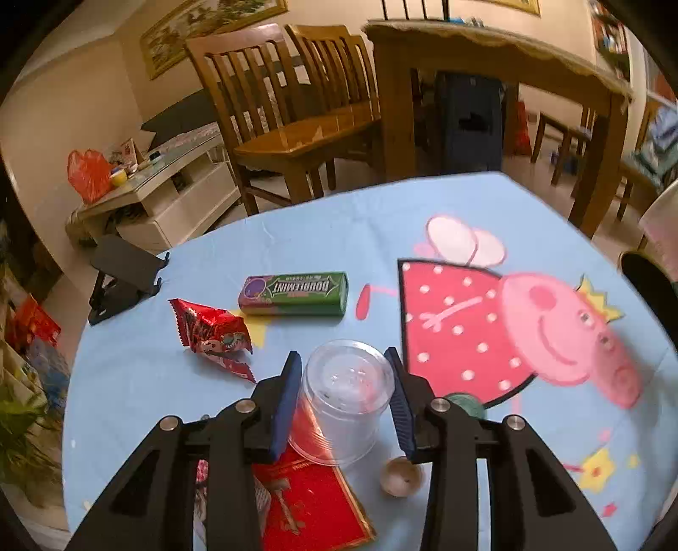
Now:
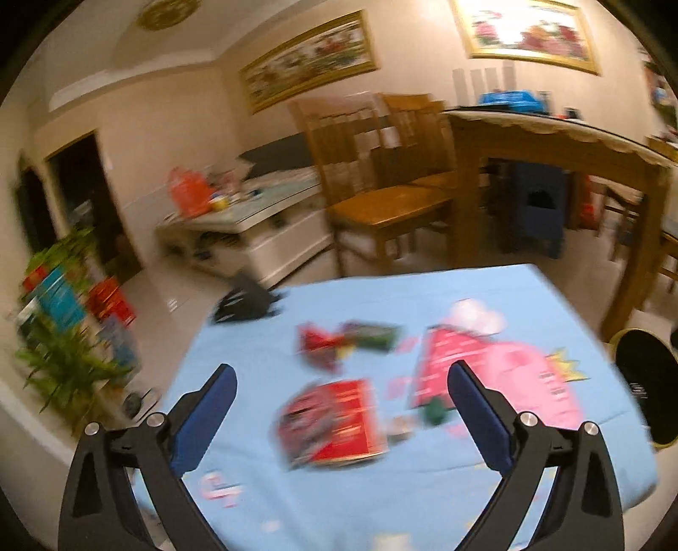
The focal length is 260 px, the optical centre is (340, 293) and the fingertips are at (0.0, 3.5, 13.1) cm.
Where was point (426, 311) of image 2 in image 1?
[385, 240]
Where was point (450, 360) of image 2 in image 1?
[451, 317]
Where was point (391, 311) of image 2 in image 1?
[330, 248]
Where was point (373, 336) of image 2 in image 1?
[309, 295]
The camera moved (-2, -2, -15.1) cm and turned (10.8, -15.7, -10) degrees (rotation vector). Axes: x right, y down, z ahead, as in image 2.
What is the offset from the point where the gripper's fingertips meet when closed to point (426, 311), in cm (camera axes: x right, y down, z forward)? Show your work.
In image 1: (385, 240)
Lens distortion: too large to triangulate
Depth by eye ≈ 36.6 cm
Right of the camera ≈ 12.7 cm
Down from the camera ≈ 2.6 cm
From the fingertips = (right, down, depth) - fingertips = (12.7, 2.6, 36.6) - (0.0, 3.5, 13.1) = (12.7, -0.9, 23.5) cm
If I closed now, would that point be between the fingertips? no
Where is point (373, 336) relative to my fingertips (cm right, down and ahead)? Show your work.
In image 1: (309, 295)
Lens distortion: too large to triangulate
Depth by eye ≈ 33.1 cm
Right of the camera ≈ 4.3 cm
Down from the camera ≈ 5.6 cm
From the fingertips = (right, down, depth) - fingertips = (4.3, 5.6, 33.1) - (0.0, 3.5, 13.1) = (4.3, 2.1, 20.0) cm
If I closed now, would that point be between the fingertips? no
